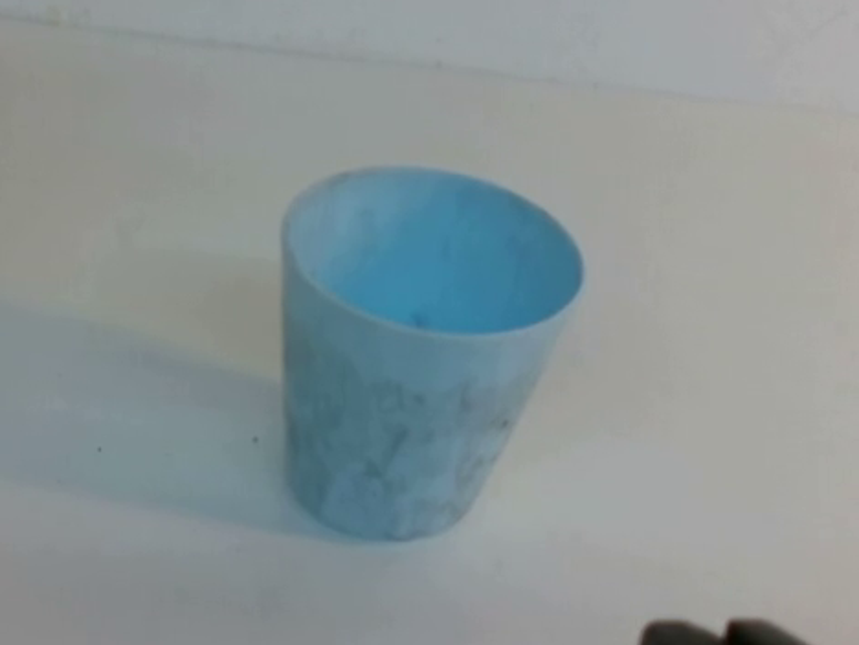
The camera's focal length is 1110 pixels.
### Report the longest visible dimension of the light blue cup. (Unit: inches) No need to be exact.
4 in

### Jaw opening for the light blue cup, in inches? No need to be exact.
3 in

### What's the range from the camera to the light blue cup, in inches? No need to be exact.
11 in

